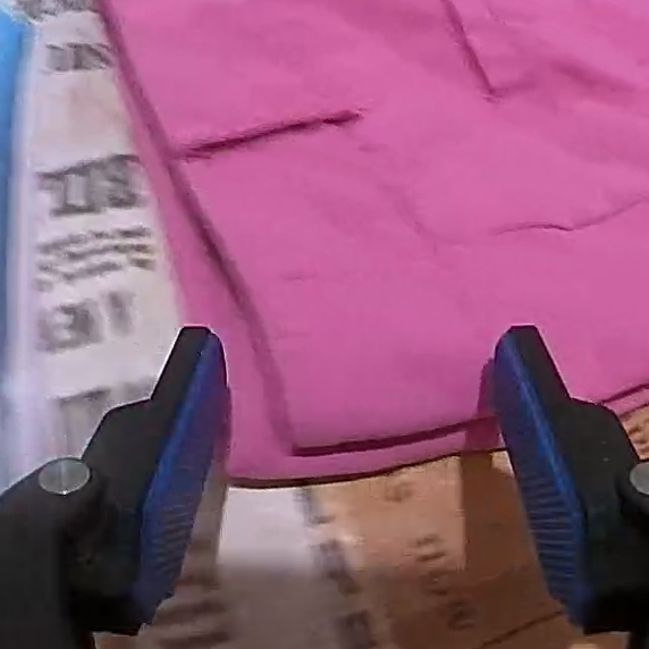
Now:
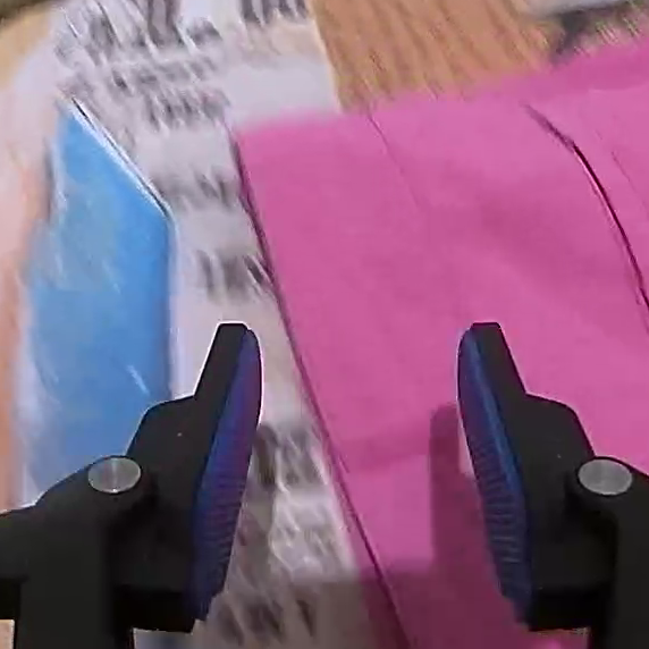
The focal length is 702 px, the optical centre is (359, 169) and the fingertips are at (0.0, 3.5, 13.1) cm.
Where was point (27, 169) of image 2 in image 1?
out of view
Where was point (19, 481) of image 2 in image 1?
out of view
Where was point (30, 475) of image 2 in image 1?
out of view
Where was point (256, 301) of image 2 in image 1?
[102, 72]
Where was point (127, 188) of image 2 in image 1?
out of view
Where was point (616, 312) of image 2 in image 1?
[438, 55]
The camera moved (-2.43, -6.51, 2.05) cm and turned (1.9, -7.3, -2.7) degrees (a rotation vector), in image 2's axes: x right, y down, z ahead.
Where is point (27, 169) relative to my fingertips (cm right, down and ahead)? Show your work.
In image 1: out of view, so can't triangulate
Depth by eye ≈ 23.4 cm
Right of the camera ≈ -12.0 cm
Down from the camera ≈ 0.0 cm
Offset = (right, down, depth) − fingertips = (-12.0, 0.0, 23.4) − (0.0, 3.5, 13.1) = (-12.0, -3.5, 10.3) cm
Is that point where the fingertips would close? no
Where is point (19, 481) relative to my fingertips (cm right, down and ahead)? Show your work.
In image 1: out of view, so can't triangulate
Depth by eye ≈ 16.3 cm
Right of the camera ≈ -9.4 cm
Down from the camera ≈ 8.6 cm
Offset = (right, down, depth) − fingertips = (-9.4, 8.6, 16.3) − (0.0, 3.5, 13.1) = (-9.4, 5.1, 3.2) cm
Is that point where the fingertips would close? no
